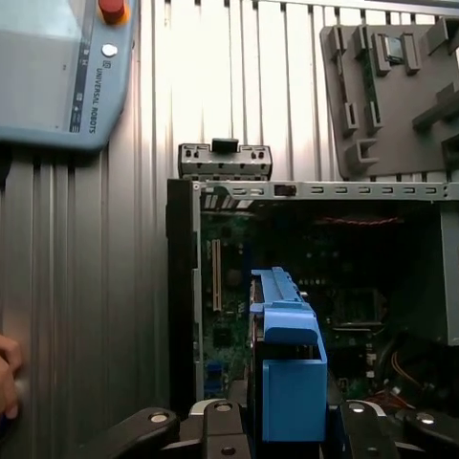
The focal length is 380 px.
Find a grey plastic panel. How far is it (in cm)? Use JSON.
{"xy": [405, 91], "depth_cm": 53.6}
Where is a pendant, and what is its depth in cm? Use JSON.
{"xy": [37, 67], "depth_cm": 44.0}
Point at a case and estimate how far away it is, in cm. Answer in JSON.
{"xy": [181, 287], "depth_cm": 30.7}
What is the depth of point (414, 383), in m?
0.481
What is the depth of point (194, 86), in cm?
49.7
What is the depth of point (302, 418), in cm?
11.3
